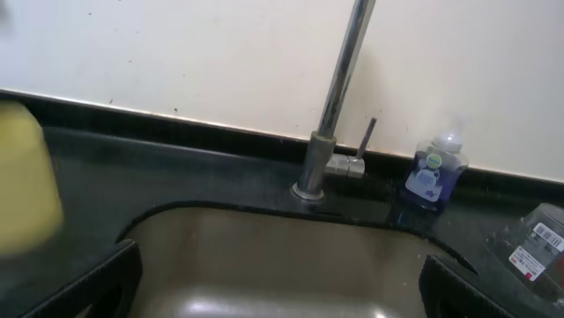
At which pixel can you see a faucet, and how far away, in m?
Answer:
(339, 98), 0.364 m
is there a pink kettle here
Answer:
no
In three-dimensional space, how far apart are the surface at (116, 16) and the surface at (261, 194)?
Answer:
Somewhere around 0.320 m.
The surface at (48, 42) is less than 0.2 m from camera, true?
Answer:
no
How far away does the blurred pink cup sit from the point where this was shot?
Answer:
This image doesn't seem to have a blurred pink cup in it.
